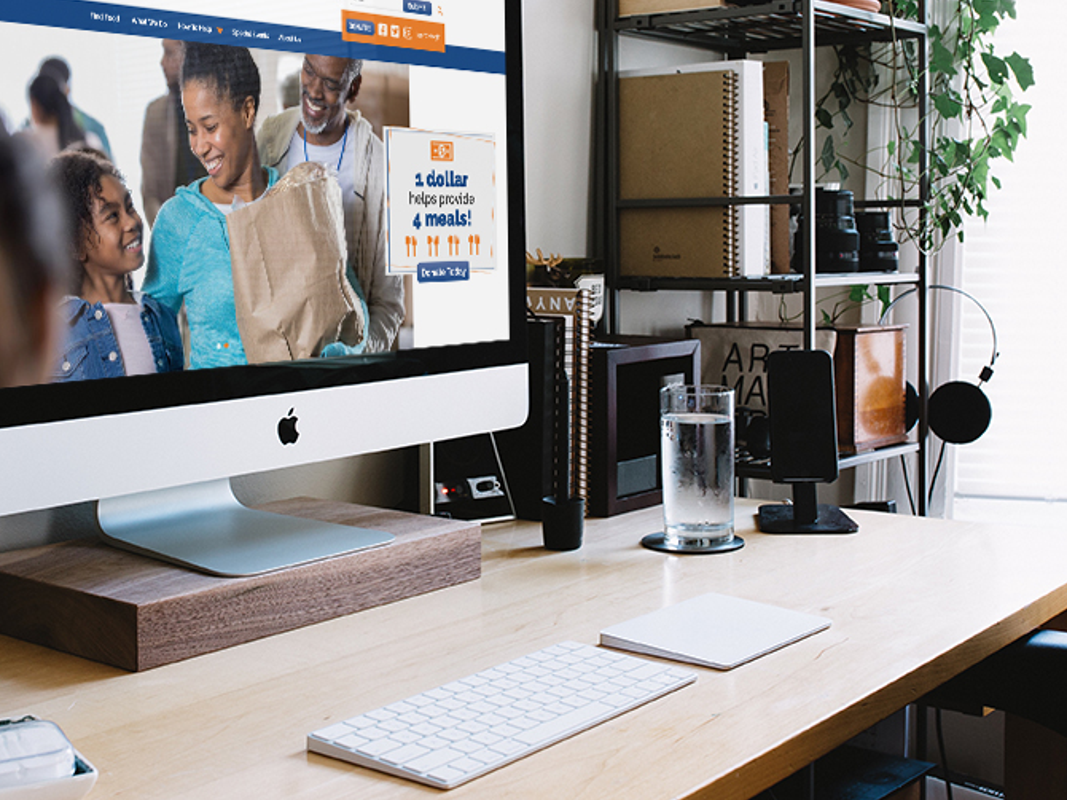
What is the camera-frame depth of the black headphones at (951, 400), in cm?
207.6
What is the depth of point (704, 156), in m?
2.08
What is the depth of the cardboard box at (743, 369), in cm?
215.4
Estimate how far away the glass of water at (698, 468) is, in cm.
149.7
